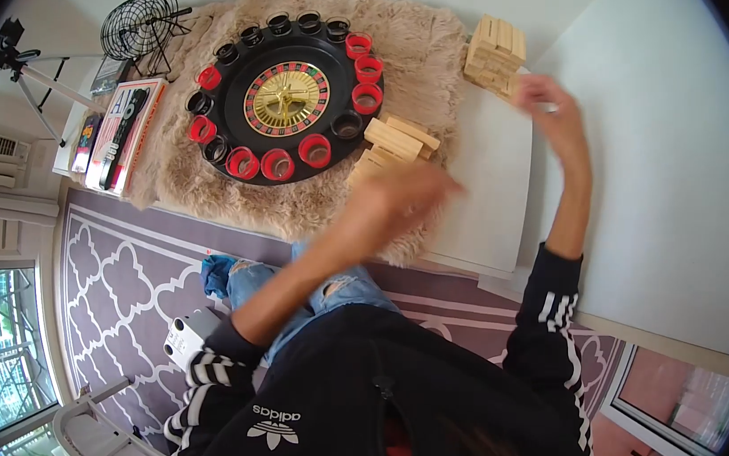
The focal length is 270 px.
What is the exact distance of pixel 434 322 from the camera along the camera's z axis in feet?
2.475

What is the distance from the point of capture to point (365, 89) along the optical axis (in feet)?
1.059

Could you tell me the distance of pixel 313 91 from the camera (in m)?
0.371

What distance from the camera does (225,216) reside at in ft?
1.164

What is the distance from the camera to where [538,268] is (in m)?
0.299

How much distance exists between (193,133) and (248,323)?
0.279 m

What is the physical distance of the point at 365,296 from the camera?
0.550 m

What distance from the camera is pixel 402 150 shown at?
0.314 m

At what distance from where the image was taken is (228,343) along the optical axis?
0.839 feet

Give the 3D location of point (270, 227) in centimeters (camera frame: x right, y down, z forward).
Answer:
(-12.6, -0.1, 35.4)

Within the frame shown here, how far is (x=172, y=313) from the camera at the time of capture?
0.748m

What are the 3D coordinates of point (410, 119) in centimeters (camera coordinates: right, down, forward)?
(6.7, -15.7, 36.9)

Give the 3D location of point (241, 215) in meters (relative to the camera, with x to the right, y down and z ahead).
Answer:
(-0.168, -0.018, 0.348)
